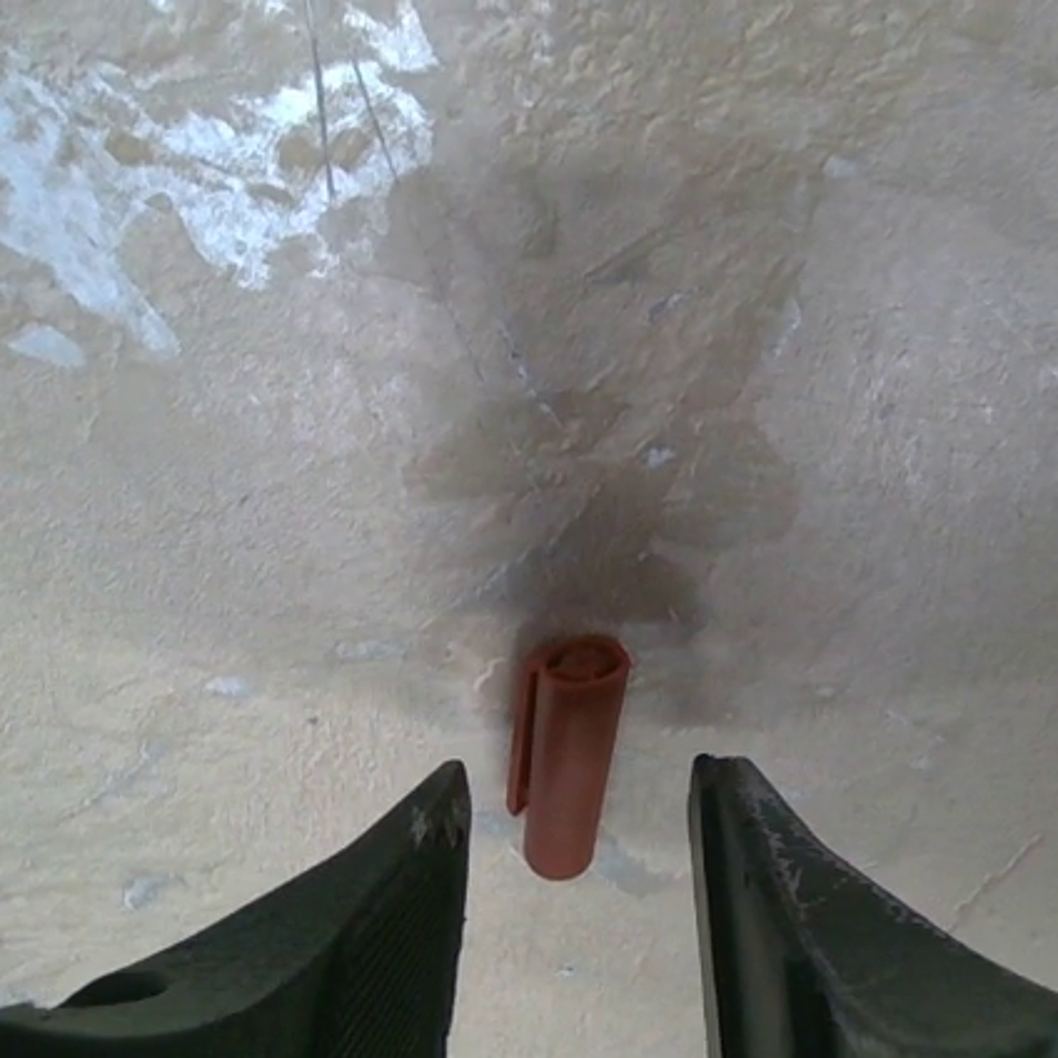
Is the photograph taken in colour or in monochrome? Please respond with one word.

Colour

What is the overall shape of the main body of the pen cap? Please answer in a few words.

A slightly tapered cylinder

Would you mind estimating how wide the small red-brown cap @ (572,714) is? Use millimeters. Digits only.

14

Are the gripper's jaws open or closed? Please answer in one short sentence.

The gripper's jaws are open.

